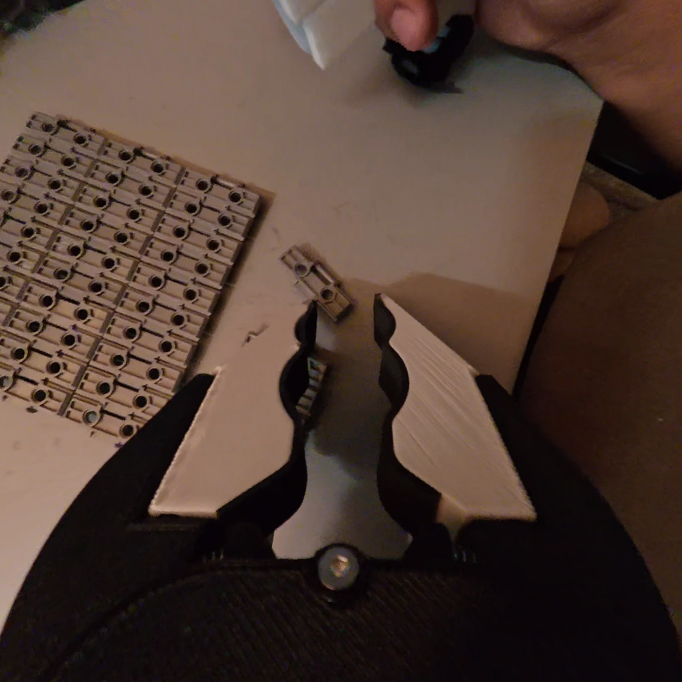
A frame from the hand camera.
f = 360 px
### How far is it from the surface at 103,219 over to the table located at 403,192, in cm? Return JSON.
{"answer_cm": 13.7}

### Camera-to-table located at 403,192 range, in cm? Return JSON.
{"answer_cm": 17.1}

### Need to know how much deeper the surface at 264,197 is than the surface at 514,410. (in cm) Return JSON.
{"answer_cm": 8.5}

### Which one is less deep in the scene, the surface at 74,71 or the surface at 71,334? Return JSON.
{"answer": "surface at 71,334"}

